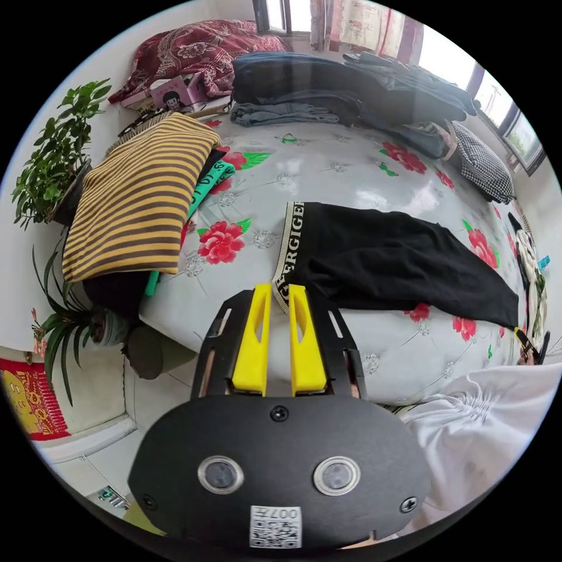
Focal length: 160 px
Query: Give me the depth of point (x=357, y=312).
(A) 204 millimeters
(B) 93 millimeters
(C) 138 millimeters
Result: (A)
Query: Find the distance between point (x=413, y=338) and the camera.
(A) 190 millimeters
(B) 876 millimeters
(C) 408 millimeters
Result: (A)
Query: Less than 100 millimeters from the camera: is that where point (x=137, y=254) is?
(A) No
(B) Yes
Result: (A)
